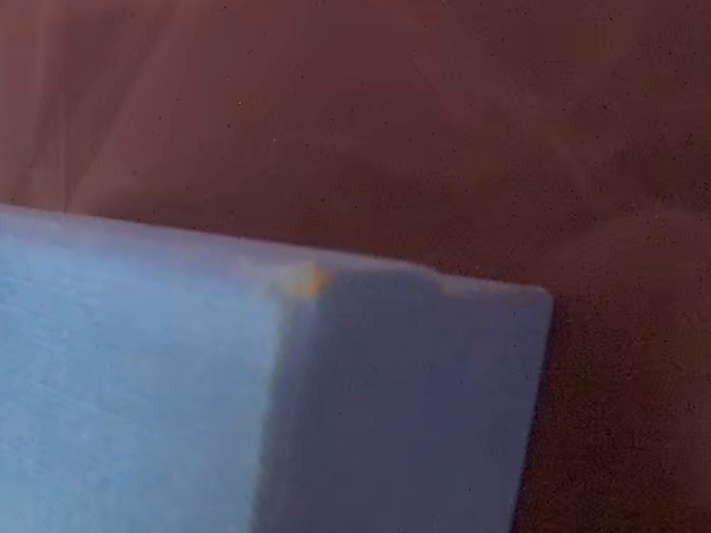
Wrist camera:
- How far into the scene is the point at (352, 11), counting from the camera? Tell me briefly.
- Depth: 14.4 centimeters.
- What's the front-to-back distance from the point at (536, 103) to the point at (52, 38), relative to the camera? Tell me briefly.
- 6.2 centimeters.
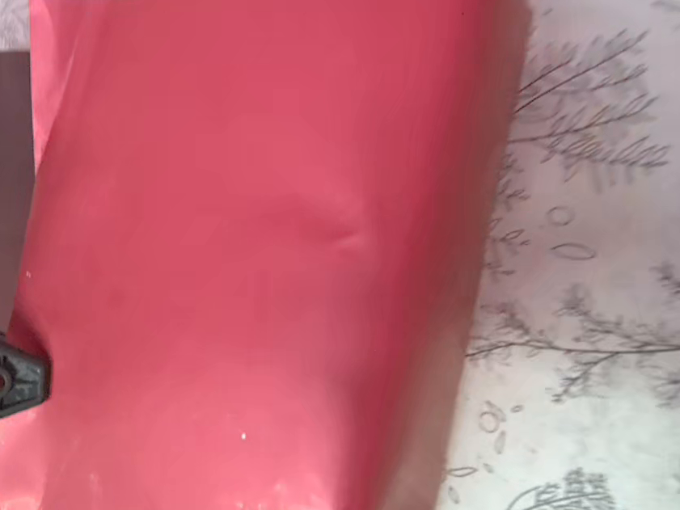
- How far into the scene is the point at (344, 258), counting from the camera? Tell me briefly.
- Depth: 14.8 centimeters.
